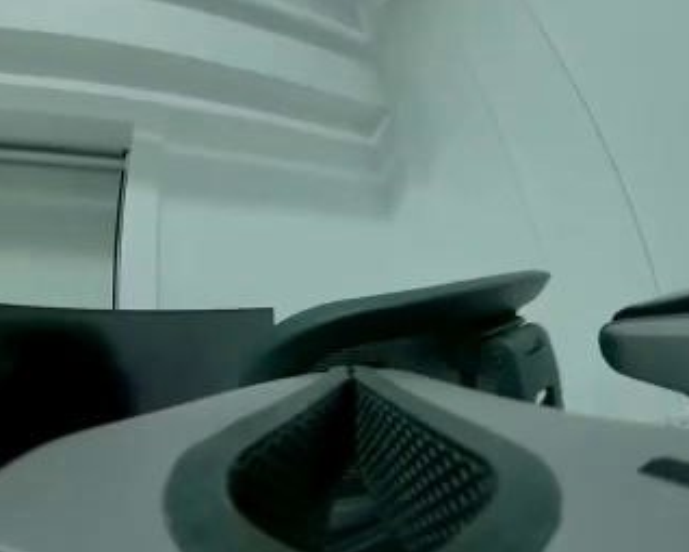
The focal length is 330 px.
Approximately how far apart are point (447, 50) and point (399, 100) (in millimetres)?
319

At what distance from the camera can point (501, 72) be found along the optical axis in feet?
3.085

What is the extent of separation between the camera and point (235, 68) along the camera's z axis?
2.841ft

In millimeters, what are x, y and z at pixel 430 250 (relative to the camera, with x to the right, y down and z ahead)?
(340, -98, 1277)

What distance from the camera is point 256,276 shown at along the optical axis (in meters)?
0.966

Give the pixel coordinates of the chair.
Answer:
(408,314)

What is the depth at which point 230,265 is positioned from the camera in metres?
0.922

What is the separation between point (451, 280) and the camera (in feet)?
3.951

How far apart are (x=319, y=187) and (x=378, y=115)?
0.424m

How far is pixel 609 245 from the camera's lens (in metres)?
0.764

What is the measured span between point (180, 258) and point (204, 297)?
12.5cm

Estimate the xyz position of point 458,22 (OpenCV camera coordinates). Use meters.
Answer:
(0.480, -1.017, 1.037)

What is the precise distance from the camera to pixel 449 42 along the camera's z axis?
1.088 meters

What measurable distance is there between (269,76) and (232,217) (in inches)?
19.39

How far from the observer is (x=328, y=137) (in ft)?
3.888

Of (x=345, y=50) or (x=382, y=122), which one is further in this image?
(x=382, y=122)

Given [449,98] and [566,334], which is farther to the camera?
[449,98]

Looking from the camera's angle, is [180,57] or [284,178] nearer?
[180,57]
